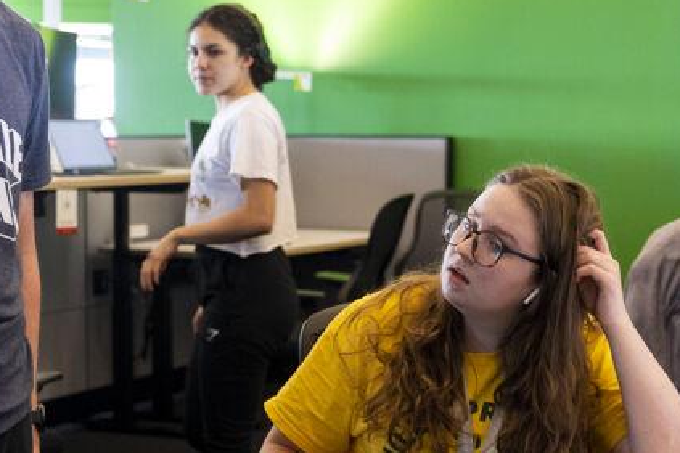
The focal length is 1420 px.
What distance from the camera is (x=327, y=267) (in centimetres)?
562

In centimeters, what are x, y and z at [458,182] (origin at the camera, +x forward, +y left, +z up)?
(591, -48, 18)

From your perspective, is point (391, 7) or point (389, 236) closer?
point (389, 236)

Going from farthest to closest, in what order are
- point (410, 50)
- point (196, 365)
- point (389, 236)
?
point (410, 50)
point (389, 236)
point (196, 365)

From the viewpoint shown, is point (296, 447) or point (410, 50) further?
point (410, 50)

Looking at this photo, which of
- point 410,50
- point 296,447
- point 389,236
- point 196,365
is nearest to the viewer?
point 296,447

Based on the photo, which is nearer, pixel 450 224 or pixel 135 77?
pixel 450 224

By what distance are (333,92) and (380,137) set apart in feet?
1.40

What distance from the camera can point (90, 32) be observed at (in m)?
16.5

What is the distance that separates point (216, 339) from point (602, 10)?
9.13ft

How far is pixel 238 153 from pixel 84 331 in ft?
7.81

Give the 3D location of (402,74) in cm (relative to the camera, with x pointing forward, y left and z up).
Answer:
(608, -26, 64)

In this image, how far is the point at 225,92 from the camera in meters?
3.70

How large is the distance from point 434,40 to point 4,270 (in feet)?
14.7

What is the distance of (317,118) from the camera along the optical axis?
6318 millimetres

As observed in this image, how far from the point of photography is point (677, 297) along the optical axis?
271cm

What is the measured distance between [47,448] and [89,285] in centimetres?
230

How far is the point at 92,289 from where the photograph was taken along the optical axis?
5.76 metres

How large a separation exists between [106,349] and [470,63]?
190 cm

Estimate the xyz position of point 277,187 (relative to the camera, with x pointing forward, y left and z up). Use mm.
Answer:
(3585, 158, 99)

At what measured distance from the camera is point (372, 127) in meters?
6.19

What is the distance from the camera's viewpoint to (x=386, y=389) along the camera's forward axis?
1.85 m

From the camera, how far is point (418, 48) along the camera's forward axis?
19.8 feet
